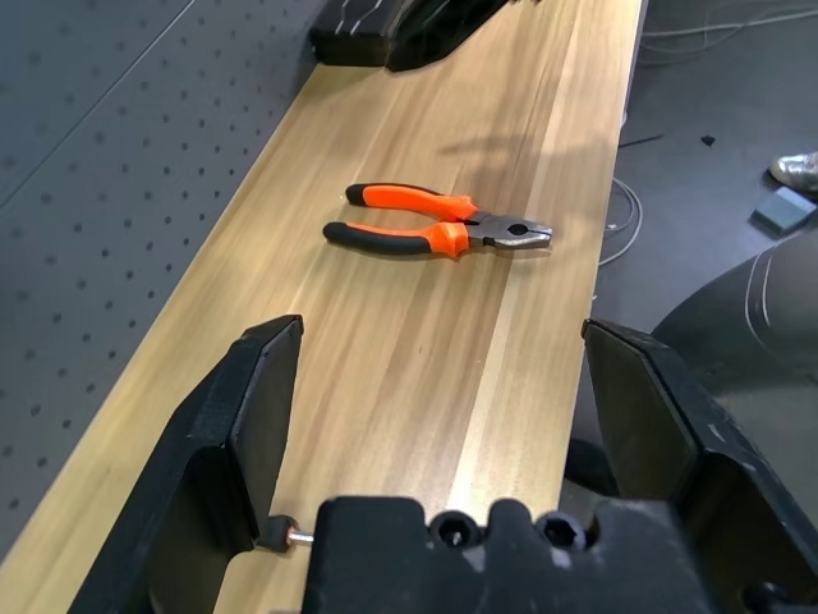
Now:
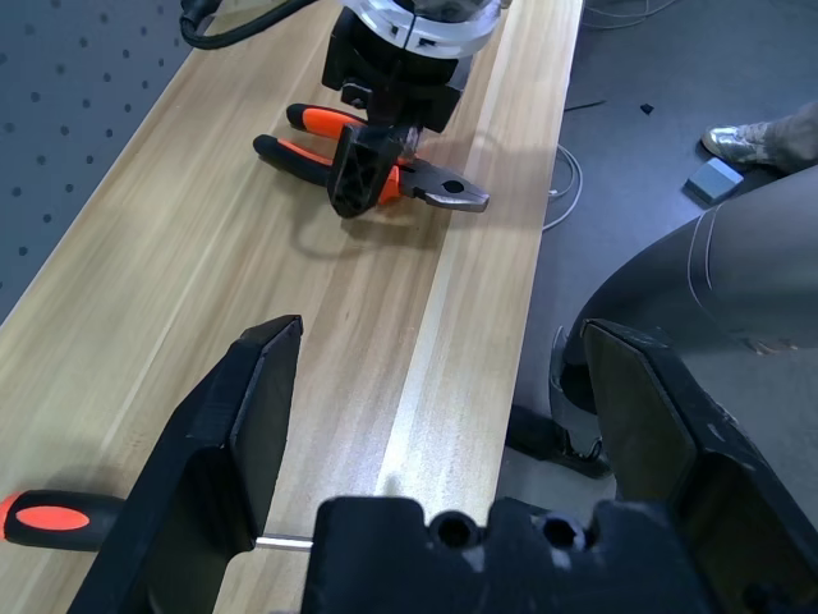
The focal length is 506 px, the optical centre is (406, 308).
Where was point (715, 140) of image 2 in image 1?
[783, 168]
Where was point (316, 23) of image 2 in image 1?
[390, 86]
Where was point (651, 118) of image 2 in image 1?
[713, 149]
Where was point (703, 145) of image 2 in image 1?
[771, 174]
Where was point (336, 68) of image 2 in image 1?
moved
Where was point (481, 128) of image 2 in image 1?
[539, 176]
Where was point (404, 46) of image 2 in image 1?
moved
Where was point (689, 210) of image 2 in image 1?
[757, 241]
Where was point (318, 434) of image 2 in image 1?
[397, 454]
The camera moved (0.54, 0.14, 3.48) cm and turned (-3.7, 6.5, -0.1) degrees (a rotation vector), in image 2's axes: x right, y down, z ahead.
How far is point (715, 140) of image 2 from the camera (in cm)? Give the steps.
In image 1: (783, 168)
Lens distortion: small
Corrected for the turn = (783, 168) rotated by (3.7, -6.5, 0.1) degrees = (707, 144)
Parallax in x = 707 - 715 = -8 px, too small to triangulate
Depth by eye ≈ 105.4 cm
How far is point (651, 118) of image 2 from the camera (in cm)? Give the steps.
In image 1: (713, 149)
Lens distortion: small
Corrected for the turn = (713, 149) rotated by (3.7, -6.5, 0.1) degrees = (645, 123)
Parallax in x = 645 - 651 = -6 px, too small to triangulate
Depth by eye ≈ 111.9 cm
